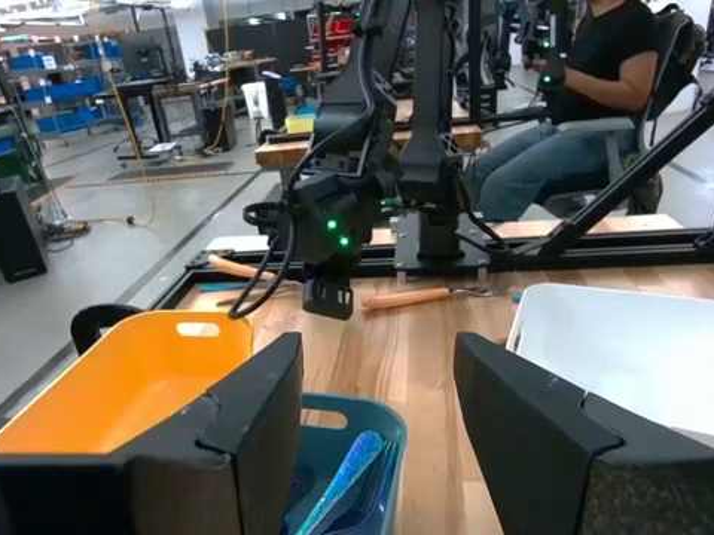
what depth is the person at (606, 89) at
A rough figure will do. Spell it out.
one hundred sixty-one centimetres

Depth of the spot at pixel (445, 363) from the viewer? A rough figure will do. Spell it out.
forty-nine centimetres

How far from the camera would you say the spot at pixel (94, 286) is? A rough figure will do. Spell it out.
two hundred eighty-five centimetres

Give the depth of the spot at pixel (269, 410) relative to the camera. A rough figure will do. Spell it out.
seven centimetres

Estimate the distance between the camera and the spot at pixel (131, 193). A rough figure will do. Spell it out.
four hundred sixty centimetres

